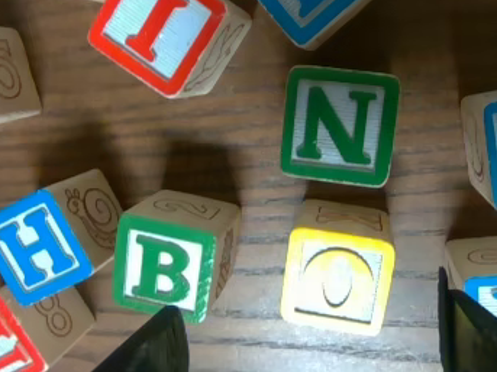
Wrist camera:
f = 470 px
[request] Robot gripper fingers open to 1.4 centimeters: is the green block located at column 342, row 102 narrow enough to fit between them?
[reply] Nope
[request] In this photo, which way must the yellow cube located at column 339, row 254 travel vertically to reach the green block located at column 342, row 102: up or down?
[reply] Up
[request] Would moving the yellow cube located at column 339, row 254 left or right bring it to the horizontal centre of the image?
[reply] Left
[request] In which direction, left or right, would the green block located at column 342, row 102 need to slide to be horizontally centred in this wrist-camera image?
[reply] Left
